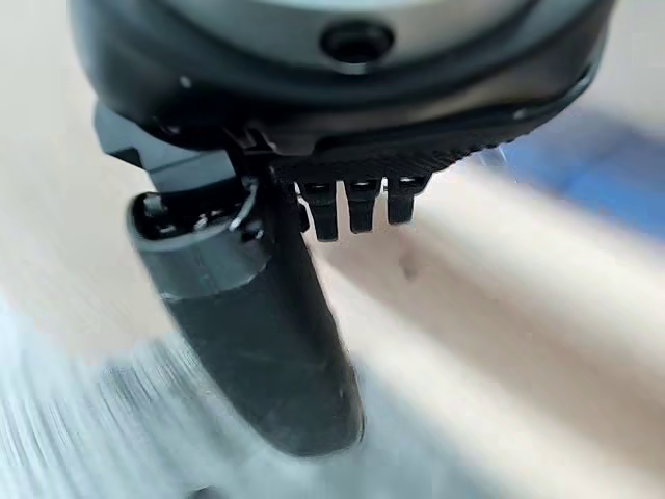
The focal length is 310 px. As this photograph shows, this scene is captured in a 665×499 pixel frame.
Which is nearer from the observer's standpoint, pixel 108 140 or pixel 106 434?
pixel 108 140

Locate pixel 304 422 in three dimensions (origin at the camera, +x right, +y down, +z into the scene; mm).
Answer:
(-7, 46, 89)

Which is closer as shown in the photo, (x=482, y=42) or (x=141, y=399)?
(x=482, y=42)

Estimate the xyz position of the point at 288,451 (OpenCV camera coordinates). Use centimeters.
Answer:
(-1.3, 5.8, 9.5)

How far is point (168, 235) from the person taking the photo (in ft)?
0.198

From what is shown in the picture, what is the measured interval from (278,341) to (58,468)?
0.633 meters

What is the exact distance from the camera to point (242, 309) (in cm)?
6.4

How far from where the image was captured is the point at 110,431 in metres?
0.502

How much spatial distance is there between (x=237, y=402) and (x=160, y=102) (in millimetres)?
69

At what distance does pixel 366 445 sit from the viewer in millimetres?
491

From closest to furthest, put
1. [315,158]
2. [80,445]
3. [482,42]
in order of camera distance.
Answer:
[482,42]
[315,158]
[80,445]

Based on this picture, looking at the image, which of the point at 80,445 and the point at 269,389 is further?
the point at 80,445

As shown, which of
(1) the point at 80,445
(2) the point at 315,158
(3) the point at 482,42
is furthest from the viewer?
(1) the point at 80,445

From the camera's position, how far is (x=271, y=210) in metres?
0.063

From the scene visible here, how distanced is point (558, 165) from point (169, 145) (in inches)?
13.77

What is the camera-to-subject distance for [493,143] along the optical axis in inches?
2.61

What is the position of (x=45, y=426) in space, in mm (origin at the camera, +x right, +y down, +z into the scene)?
(-460, 272, 503)

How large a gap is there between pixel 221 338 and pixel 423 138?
0.188 ft

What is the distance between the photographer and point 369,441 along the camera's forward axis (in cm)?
49.5

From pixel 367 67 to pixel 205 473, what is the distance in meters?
0.581

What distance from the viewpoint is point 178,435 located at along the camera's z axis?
0.502 meters

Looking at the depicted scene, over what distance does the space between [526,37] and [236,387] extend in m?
0.086

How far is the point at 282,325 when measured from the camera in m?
0.068
